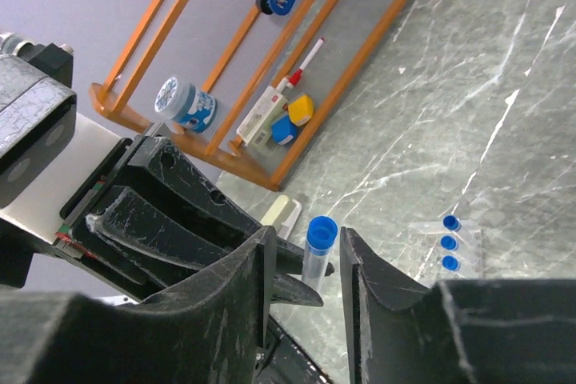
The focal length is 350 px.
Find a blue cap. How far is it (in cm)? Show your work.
Position in the image: (323, 230)
Opposite edges: (322, 216), (322, 249)
Span in the image = 249 - 216 = 33 px
Actual span ~ 1.4 cm
Distance = focal length * actual span / span in the image = 350 * 1.4 / 33 = 14.8 cm
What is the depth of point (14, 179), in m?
0.12
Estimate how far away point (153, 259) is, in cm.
16.9
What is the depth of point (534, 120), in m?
0.40
